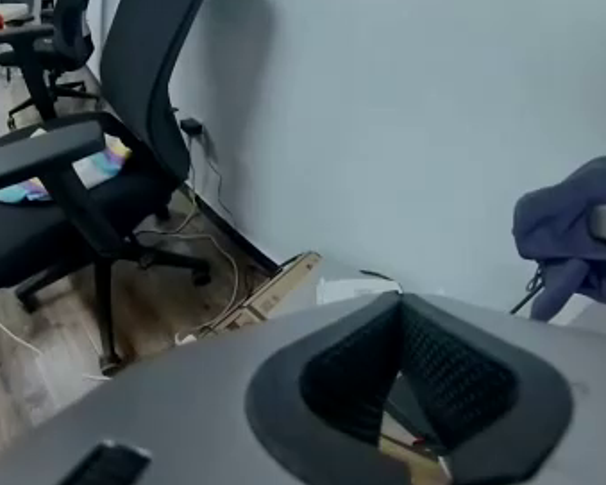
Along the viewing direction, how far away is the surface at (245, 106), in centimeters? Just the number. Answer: 69.3
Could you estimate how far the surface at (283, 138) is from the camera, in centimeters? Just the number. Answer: 65.6
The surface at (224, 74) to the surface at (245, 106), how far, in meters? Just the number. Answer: 0.126
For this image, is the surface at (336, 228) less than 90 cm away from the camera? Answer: yes
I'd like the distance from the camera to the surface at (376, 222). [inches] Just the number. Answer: 23.6
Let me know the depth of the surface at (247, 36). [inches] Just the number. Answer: 22.4
